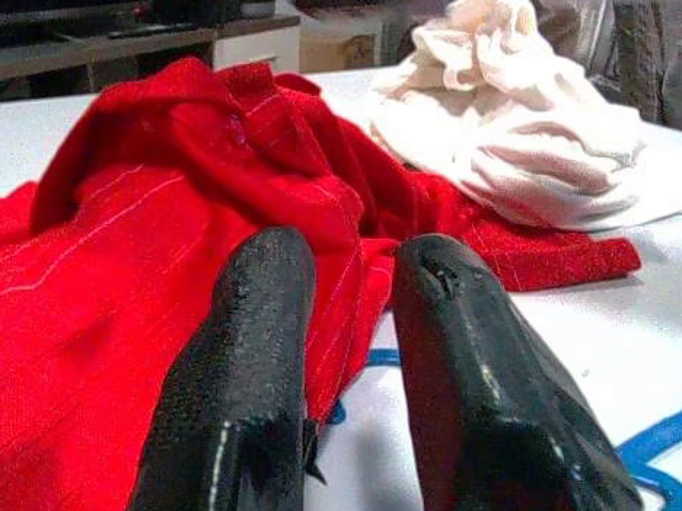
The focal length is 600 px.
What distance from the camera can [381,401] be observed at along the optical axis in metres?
0.215

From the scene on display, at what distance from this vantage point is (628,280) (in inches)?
12.04

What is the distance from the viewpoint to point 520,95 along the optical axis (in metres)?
0.369

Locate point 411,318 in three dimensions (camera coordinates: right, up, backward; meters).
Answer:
(0.010, -0.009, -0.086)

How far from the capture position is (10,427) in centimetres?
12.7

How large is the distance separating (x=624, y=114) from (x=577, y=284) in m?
0.114

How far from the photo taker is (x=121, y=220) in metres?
0.182

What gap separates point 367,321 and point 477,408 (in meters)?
0.162

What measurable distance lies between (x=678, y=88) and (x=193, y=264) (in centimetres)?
95.9

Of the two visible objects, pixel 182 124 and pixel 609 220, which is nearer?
pixel 182 124

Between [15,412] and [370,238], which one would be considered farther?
[370,238]

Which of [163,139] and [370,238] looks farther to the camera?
[370,238]

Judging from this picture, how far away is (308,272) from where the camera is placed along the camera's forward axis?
0.092m

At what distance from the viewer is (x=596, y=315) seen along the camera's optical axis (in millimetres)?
274

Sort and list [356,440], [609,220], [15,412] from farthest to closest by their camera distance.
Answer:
[609,220], [356,440], [15,412]

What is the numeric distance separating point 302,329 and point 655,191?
14.69 inches

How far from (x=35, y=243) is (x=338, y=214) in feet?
0.315

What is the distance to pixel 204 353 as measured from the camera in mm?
67

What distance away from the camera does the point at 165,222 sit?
0.187 m

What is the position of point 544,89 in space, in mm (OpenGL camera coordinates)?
(120, 99, -353)

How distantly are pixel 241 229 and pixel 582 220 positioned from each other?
0.745 ft

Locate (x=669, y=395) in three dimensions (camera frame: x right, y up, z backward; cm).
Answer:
(12.2, -5.2, -23.0)

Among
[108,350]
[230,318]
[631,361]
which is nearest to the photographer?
[230,318]
